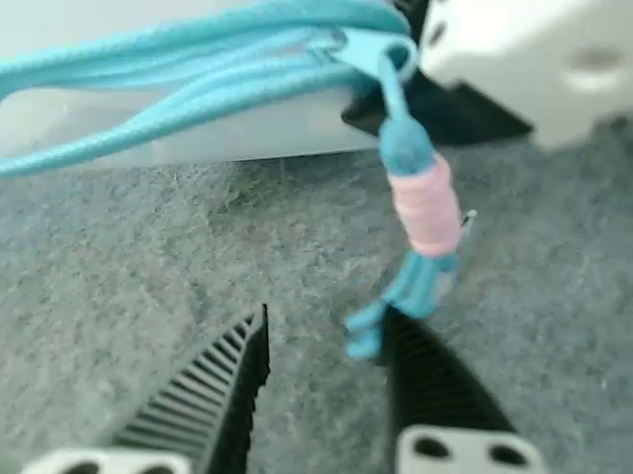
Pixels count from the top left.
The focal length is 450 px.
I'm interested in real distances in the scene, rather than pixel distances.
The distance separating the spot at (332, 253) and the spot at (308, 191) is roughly 55mm.
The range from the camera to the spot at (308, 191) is 289mm.
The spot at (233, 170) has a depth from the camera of 321mm.
